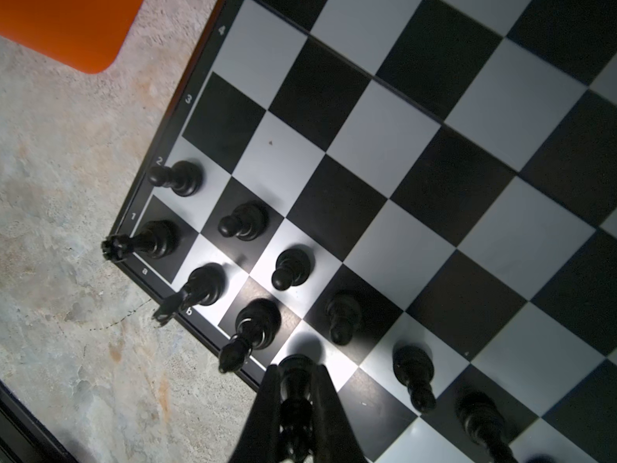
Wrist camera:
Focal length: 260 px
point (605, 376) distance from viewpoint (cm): 10.4
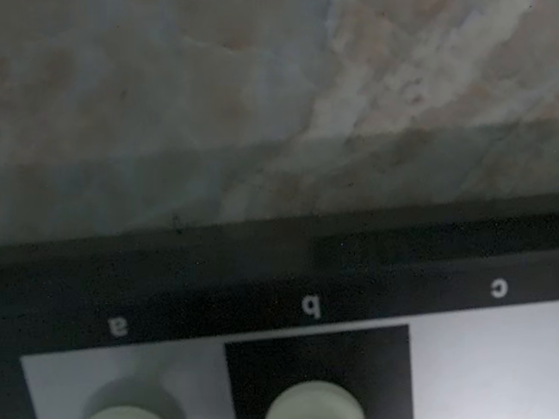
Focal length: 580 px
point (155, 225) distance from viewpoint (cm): 11.3
